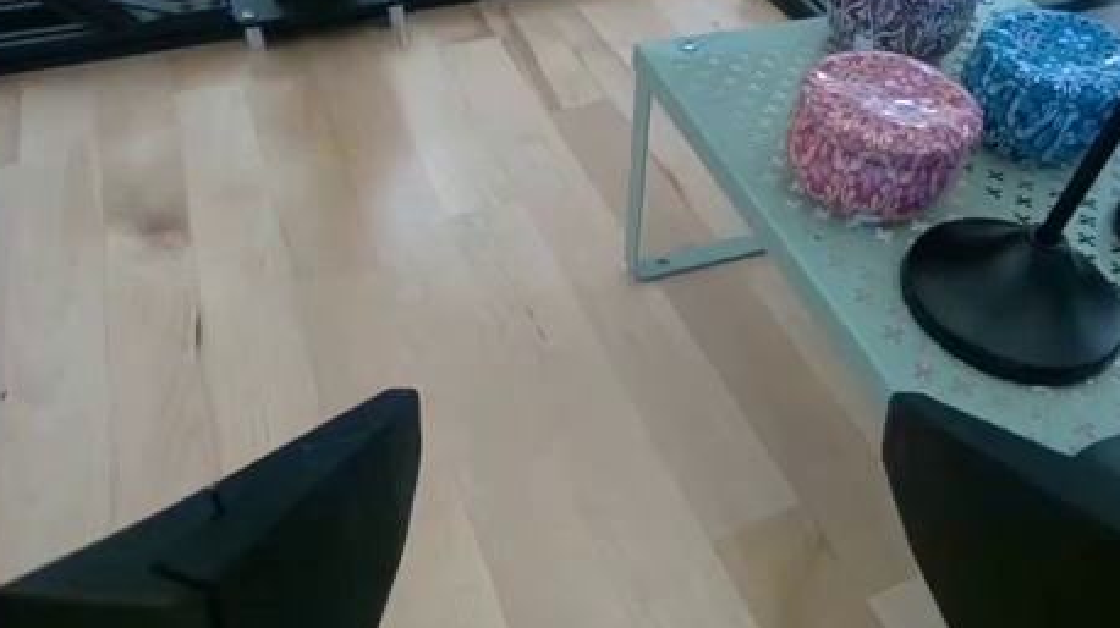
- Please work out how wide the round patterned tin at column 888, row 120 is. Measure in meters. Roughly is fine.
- Maybe 0.06 m.
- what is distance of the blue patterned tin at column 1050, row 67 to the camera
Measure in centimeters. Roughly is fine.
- 29 cm from the camera.
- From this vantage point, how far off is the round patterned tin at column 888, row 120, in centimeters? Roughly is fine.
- 26 cm.
